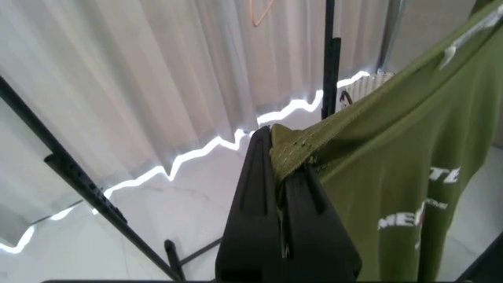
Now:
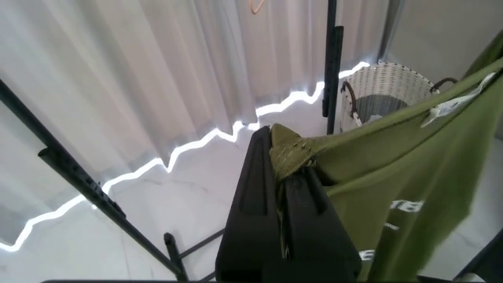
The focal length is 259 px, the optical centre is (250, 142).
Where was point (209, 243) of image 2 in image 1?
[209, 250]
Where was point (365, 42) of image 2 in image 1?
[364, 52]
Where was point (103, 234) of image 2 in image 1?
[104, 240]
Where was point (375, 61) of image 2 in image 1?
[374, 71]
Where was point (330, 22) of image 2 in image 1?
[328, 33]
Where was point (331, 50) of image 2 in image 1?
[329, 61]
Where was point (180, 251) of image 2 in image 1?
[180, 259]
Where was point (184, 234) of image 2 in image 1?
[184, 241]
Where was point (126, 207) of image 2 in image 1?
[128, 214]
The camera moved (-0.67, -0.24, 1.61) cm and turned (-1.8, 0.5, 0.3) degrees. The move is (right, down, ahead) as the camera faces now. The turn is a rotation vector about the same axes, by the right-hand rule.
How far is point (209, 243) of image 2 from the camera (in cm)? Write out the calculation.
Same point in image 1: (209, 250)
Lens distortion: small
Corrected for the turn = (209, 250) rotated by (1.8, -0.5, -0.3) degrees = (208, 241)
Disparity in y = 241 - 243 = -2 px, too small to triangulate
Depth by eye ≈ 110.0 cm
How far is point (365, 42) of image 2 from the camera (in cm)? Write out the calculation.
Same point in image 1: (364, 52)
Lens distortion: small
Corrected for the turn = (364, 52) rotated by (1.8, -0.5, -0.3) degrees = (362, 43)
Disparity in x = 362 - 365 = -3 px, too small to triangulate
Depth by eye ≈ 169.2 cm
